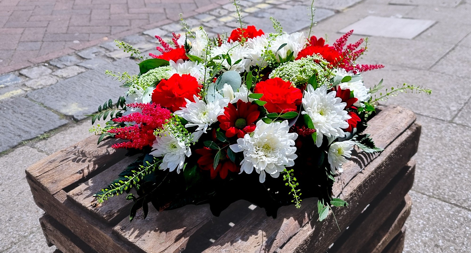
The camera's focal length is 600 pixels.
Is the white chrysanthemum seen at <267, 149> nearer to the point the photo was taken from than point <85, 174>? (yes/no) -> yes
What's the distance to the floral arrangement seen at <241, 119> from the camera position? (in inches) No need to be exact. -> around 32in
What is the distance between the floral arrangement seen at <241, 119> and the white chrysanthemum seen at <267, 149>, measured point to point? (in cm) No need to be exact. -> around 6cm
